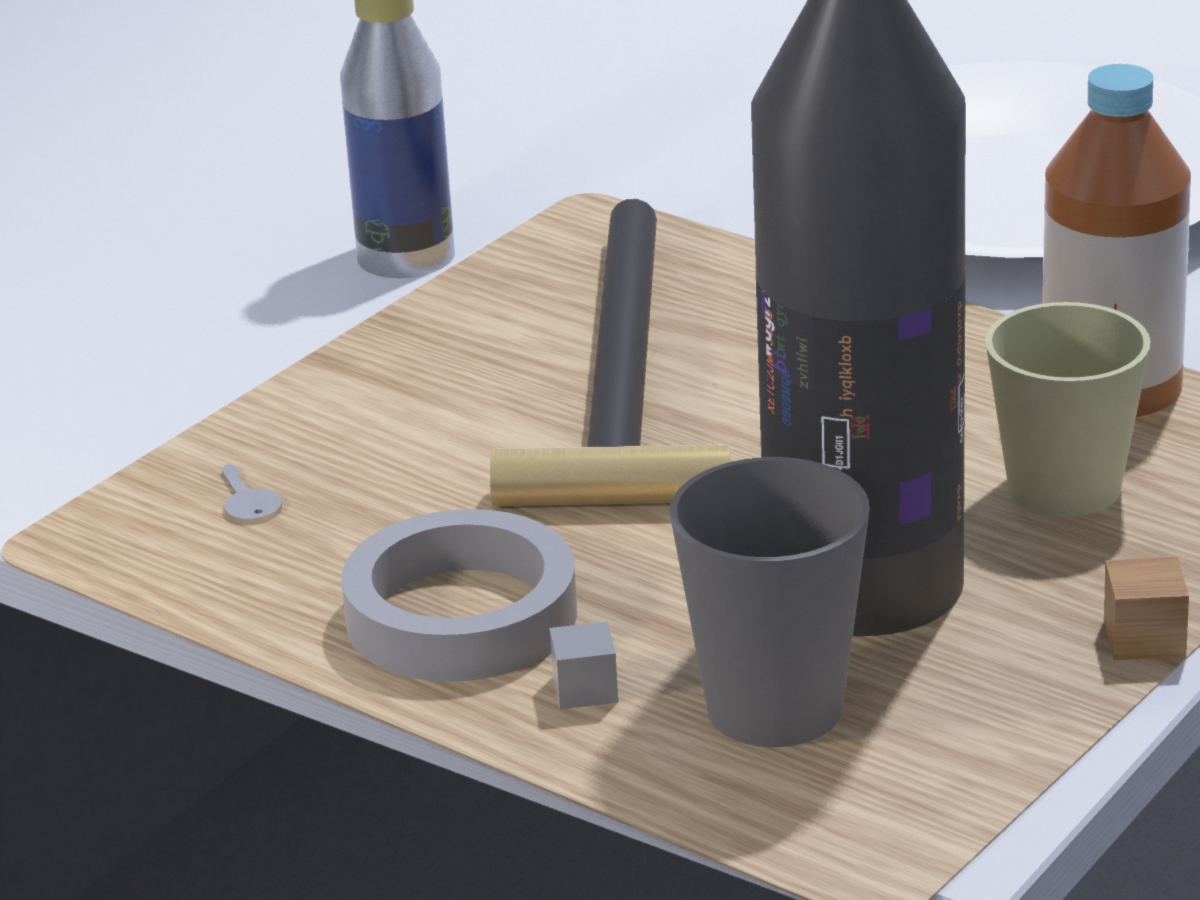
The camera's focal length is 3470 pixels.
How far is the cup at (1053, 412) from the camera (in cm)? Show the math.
True size ≈ 9.8 cm
Opposite edges: (1034, 511), (1075, 303)
Size in pixels = √((1075 - 1034)² + (511 - 303)²) = 212 px
Distance from the camera = focal length · true size / size in pixels = 3470 · 9.8 / 212 = 160.4 cm
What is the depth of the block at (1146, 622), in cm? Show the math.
True size ≈ 4.3 cm
Opposite edges: (1144, 558), (1148, 658)
Size in pixels = √((1148 - 1144)² + (658 - 558)²) = 100 px
Distance from the camera = focal length · true size / size in pixels = 3470 · 4.3 / 100 = 149.2 cm
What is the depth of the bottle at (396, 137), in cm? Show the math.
True size ≈ 5.1 cm
Opposite edges: (346, 142), (445, 133)
Size in pixels = √((445 - 346)² + (142 - 133)²) = 99 px
Distance from the camera = focal length · true size / size in pixels = 3470 · 5.1 / 99 = 178.8 cm
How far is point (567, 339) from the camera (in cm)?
174.5
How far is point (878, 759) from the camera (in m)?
1.421
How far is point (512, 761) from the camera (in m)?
1.433
